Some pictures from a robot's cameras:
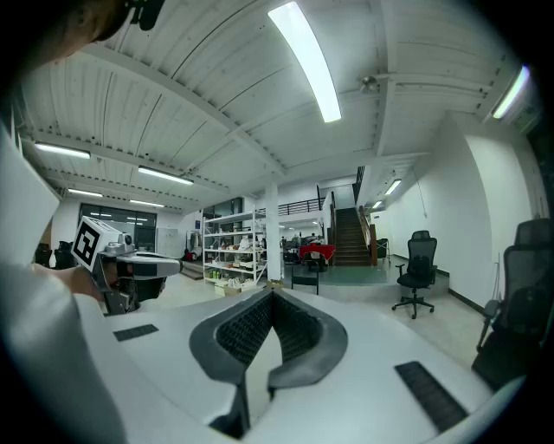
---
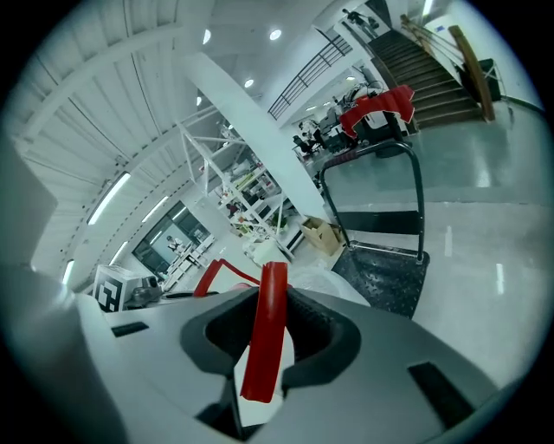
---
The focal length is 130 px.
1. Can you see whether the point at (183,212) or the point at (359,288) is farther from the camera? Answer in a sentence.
That's the point at (183,212).
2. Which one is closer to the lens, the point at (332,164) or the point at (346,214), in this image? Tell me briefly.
The point at (332,164), by the look of it.
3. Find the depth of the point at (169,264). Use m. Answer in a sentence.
The point at (169,264) sits about 4.80 m away.
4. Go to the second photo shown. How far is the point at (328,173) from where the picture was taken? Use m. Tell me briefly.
2.39 m from the camera.
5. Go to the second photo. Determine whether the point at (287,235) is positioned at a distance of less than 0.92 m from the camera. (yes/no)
no
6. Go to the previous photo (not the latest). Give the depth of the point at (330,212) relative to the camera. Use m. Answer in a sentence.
It's 5.76 m away.
